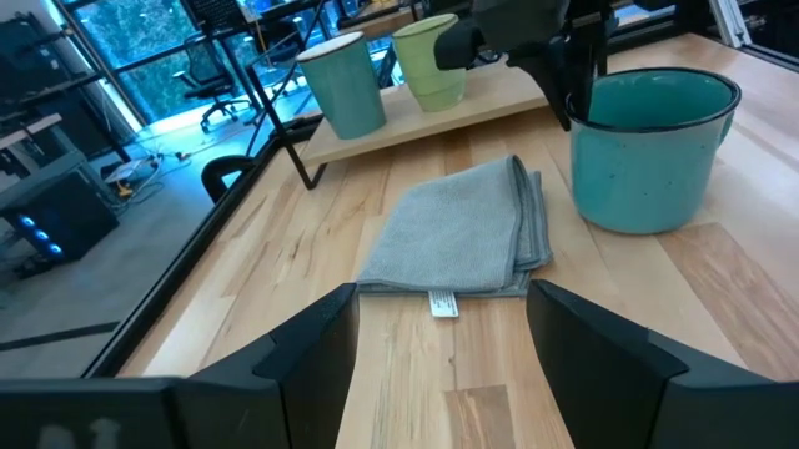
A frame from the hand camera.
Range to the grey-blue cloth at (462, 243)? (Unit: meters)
It's about 0.357 m away.

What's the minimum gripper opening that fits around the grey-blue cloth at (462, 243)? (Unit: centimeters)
It measures about 15.4 cm.

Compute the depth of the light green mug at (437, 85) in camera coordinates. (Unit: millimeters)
It's 530 mm away.

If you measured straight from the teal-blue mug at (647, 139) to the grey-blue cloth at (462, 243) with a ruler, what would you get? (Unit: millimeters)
Straight line: 160 mm.

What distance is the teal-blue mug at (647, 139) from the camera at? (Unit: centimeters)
That's 26.4 cm.

